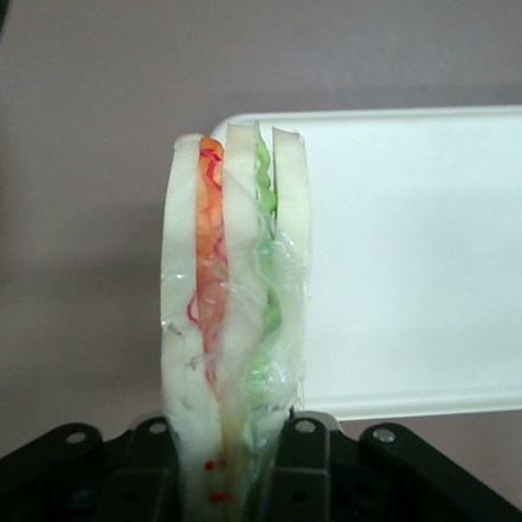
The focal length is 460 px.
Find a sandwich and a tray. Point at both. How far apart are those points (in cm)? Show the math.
Sandwich: pixel (232, 297), depth ≈ 12.2 cm
Tray: pixel (488, 261), depth ≈ 39.4 cm
Offset across the image ≈ 19.3 cm
Depth offset = 39.4 - 12.2 = 27.2 cm
Straight-line distance = sqrt(offset across the image^2 + depth offset^2) = sqrt(19.3^2 + 27.2^2) = 33.4 cm
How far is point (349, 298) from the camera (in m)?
0.39
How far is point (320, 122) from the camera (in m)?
0.37
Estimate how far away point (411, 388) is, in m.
0.41
